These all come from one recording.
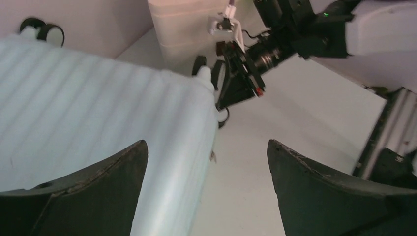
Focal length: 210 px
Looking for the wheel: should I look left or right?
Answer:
Left.
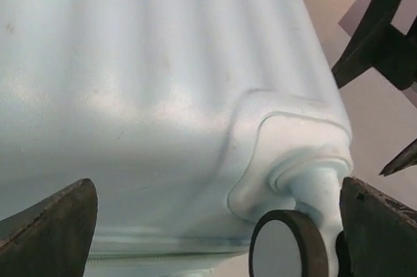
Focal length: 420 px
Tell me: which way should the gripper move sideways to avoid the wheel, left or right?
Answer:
Left.
